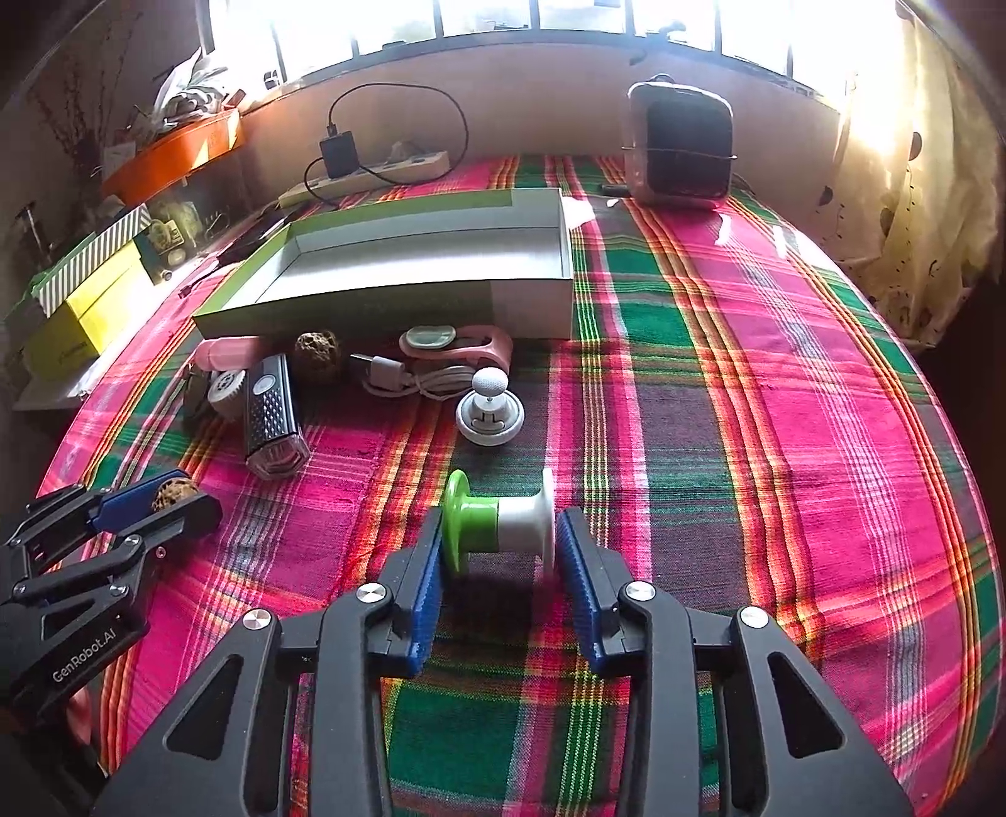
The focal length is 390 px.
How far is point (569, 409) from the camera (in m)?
0.162
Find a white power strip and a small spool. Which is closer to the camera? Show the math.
White power strip: pixel (420, 168), depth: about 41.6 cm
Small spool: pixel (476, 523), depth: about 10.5 cm
Depths: 10.5 < 41.6
Answer: small spool
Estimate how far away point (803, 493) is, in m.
0.122
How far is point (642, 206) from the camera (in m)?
0.319
